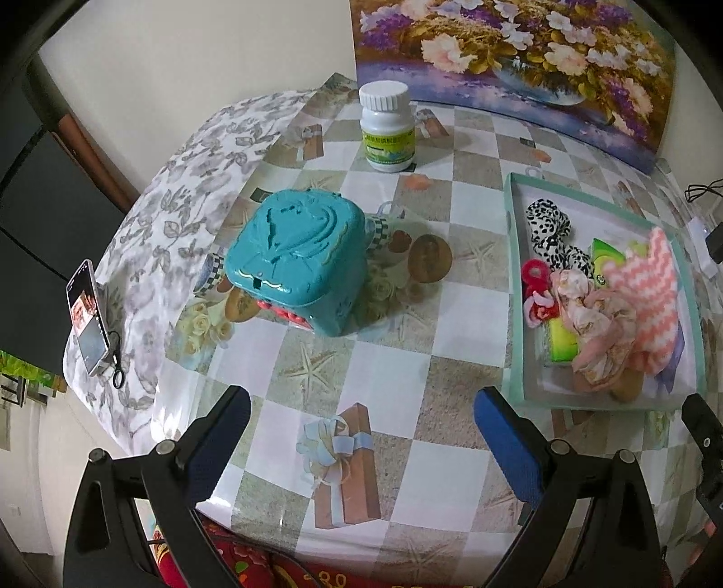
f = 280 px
The distance from the camera to the spot at x=410, y=125 comes out to 241 millimetres.
Given the spot at x=321, y=135 and the spot at x=412, y=528, the farther one from the lens is the spot at x=321, y=135.
The spot at x=363, y=217 sits 169 millimetres from the camera.
Of the spot at x=216, y=427 and the spot at x=255, y=428, the lower depth value goes to the spot at x=216, y=427.
The spot at x=311, y=496 appears at a camera distance of 176 millimetres.
The actual distance between the spot at x=216, y=427 and the spot at x=363, y=217 is close to 142 millimetres.
The spot at x=255, y=428 lies at a distance from the spot at x=321, y=135 of about 381 millimetres.
